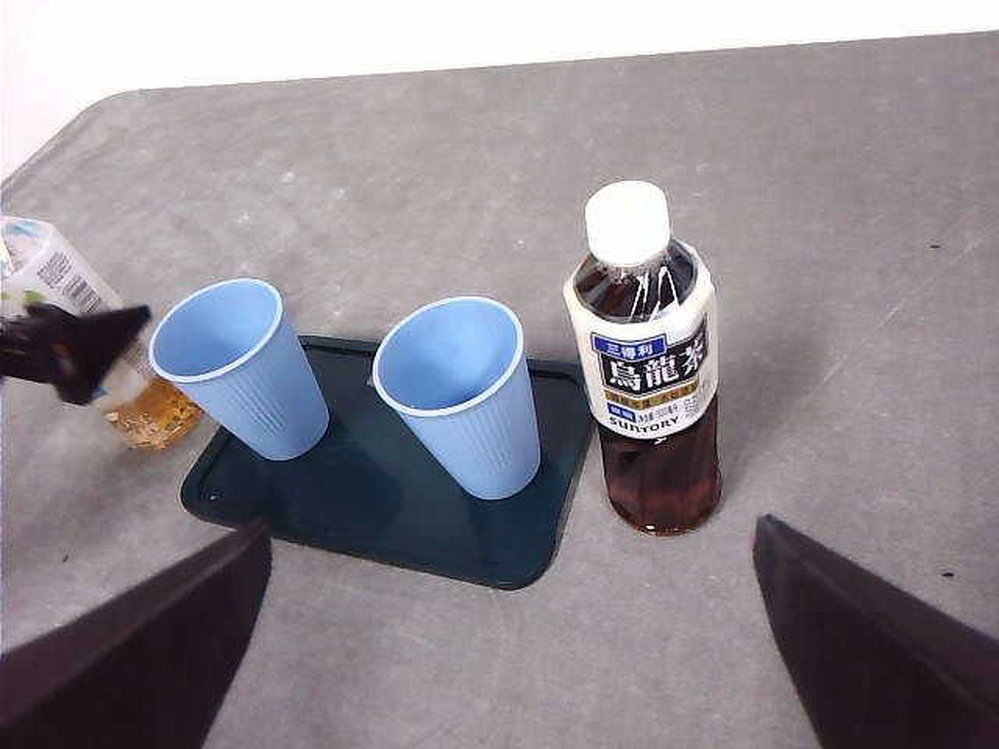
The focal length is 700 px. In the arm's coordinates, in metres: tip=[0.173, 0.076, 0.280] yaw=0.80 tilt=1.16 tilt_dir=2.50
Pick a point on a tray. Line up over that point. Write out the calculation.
Tray: pixel (366, 495)
Going straight down, the gripper lands: below the picture
Gap right in the picture ≈ -0.166 m
Gap up in the picture ≈ 0.192 m
Picture right, in the arm's axes = (cos(yaw), sin(yaw)) = (cos(0.80), sin(0.80)) = (0.697, 0.717)
Picture up, in the arm's axes = (-sin(yaw), cos(yaw)) = (-0.717, 0.697)
Move = gap right × picture right + gap up × picture up = -0.166 × (0.697, 0.717) + 0.192 × (-0.717, 0.697) = (-0.253, 0.015) m
New position = tip + move = (0.173, 0.076) + (-0.253, 0.015) = (-0.080, 0.091) m
Distance to move = √((-0.253)² + 0.015²) = 0.253 m
Lined up to begin with (within 0.02 m)? 0.253 ≥ 0.02, so no
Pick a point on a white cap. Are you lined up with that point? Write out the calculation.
White cap: pixel (626, 211)
Going straight down, the gripper lands: below the picture
Gap right in the picture ≈ 0.029 m
Gap up in the picture ≈ 0.162 m
Picture right, in the arm's axes = (cos(yaw), sin(yaw)) = (cos(0.80), sin(0.80)) = (0.697, 0.717)
Picture up, in the arm's axes = (-sin(yaw), cos(yaw)) = (-0.717, 0.697)
Move = gap right × picture right + gap up × picture up = 0.029 × (0.697, 0.717) + 0.162 × (-0.717, 0.697) = (-0.096, 0.134) m
New position = tip + move = (0.173, 0.076) + (-0.096, 0.134) = (0.077, 0.210) m
Distance to move = √((-0.096)² + 0.134²) = 0.165 m
Lined up (within 0.02 m)? 0.165 ≥ 0.02, so no
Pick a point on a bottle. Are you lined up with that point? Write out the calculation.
Bottle: pixel (640, 295)
Going straight down, the gripper lands: below the picture
Gap right in the picture ≈ 0.028 m
Gap up in the picture ≈ 0.147 m
Picture right, in the arm's axes = (cos(yaw), sin(yaw)) = (cos(0.80), sin(0.80)) = (0.697, 0.717)
Picture up, in the arm's axes = (-sin(yaw), cos(yaw)) = (-0.717, 0.697)
Move = gap right × picture right + gap up × picture up = 0.028 × (0.697, 0.717) + 0.147 × (-0.717, 0.697) = (-0.086, 0.123) m
New position = tip + move = (0.173, 0.076) + (-0.086, 0.123) = (0.087, 0.199) m
Distance to move = √((-0.086)² + 0.123²) = 0.150 m
Lined up (within 0.02 m)? 0.150 ≥ 0.02, so no
